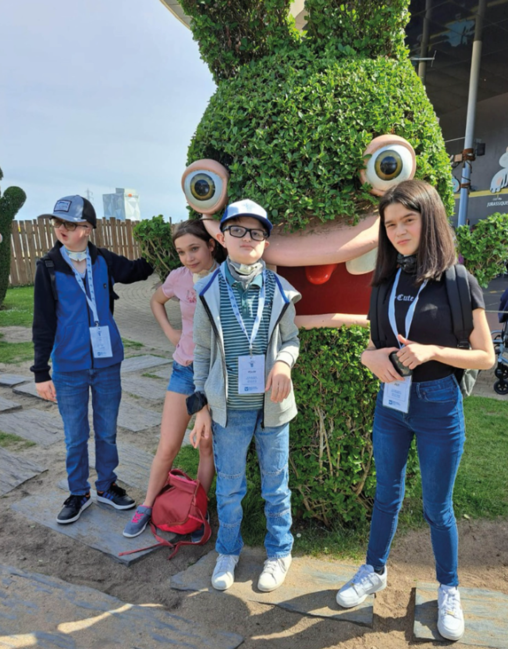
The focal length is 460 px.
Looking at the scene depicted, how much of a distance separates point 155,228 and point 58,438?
7.82ft

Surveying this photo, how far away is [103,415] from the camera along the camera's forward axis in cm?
279

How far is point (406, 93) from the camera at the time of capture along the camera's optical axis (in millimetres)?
2240

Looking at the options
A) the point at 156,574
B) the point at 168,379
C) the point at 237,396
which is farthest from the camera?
the point at 168,379

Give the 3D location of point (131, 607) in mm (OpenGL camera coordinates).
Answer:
(-568, -1312, -2109)

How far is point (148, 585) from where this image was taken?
2.28m

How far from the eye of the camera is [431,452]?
176 centimetres

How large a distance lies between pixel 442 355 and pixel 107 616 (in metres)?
1.85

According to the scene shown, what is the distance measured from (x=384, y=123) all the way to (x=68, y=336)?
200 centimetres

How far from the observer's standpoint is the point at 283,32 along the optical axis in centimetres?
238

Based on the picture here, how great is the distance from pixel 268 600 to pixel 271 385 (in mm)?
1036

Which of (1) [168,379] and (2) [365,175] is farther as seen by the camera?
(1) [168,379]

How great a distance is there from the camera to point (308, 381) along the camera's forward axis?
231 cm

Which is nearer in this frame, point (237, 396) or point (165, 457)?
point (237, 396)

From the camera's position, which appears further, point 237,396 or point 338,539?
point 338,539

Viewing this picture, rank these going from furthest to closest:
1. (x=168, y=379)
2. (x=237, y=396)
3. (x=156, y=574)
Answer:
(x=168, y=379), (x=156, y=574), (x=237, y=396)

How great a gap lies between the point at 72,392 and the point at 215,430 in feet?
3.47

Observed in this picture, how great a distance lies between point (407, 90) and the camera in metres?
2.26

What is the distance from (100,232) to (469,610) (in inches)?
671

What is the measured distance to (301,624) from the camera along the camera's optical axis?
79.3 inches

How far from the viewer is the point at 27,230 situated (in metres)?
15.4

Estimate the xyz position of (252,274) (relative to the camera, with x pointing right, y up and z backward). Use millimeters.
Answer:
(-7, 219, -1985)

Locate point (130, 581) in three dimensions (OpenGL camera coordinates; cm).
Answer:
(-63, -131, -231)
